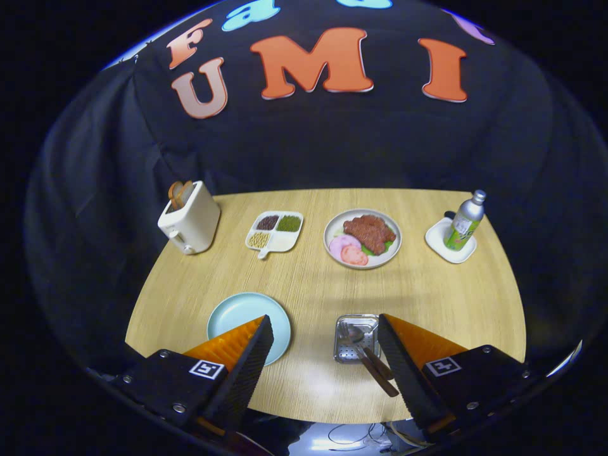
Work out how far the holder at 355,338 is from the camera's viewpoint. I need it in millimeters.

302 mm.

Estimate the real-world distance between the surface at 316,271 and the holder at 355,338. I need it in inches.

8.4 in.

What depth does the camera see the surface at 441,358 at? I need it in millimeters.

63 mm.

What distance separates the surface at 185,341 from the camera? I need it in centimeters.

38.1 cm.

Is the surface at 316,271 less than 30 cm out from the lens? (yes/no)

No.

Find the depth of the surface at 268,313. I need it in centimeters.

41.4 cm.

